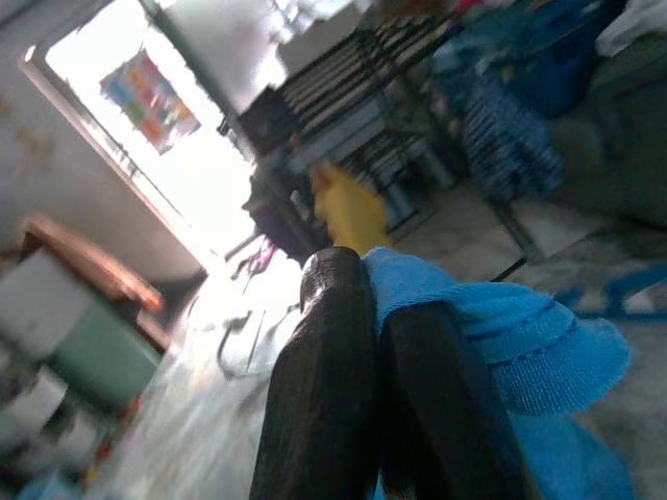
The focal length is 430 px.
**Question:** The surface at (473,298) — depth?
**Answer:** 7.7 cm

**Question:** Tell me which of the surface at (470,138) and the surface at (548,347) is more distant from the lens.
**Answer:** the surface at (470,138)

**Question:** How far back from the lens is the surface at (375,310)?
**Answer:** 7.5 cm

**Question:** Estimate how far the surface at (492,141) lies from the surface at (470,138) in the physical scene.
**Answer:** 5.1 cm

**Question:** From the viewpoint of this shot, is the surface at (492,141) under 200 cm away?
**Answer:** yes

